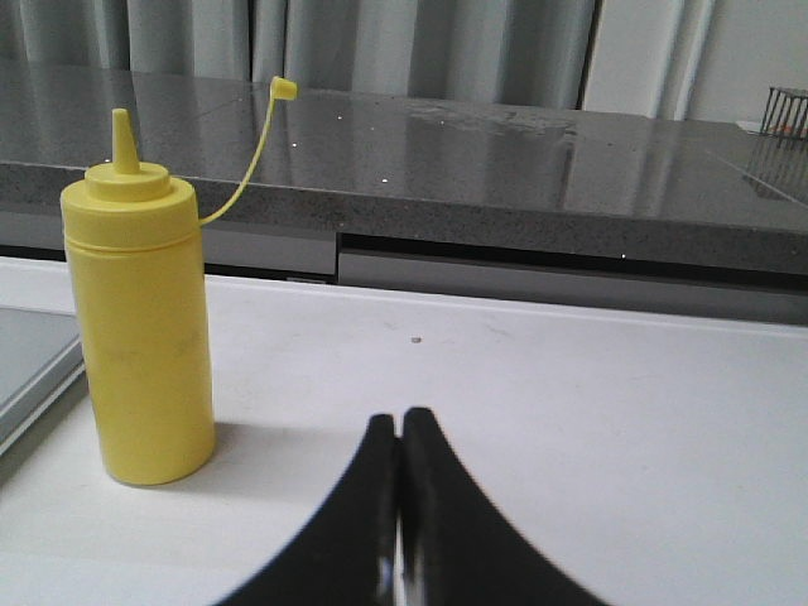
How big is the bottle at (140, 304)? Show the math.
Real span ≈ 20.0 cm
Edges: (118, 108), (160, 482)
Span in pixels = √((160 − 118)² + (482 − 108)²) = 376 px
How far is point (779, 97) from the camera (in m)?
1.026
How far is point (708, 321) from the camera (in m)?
0.589
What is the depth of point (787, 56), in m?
1.056
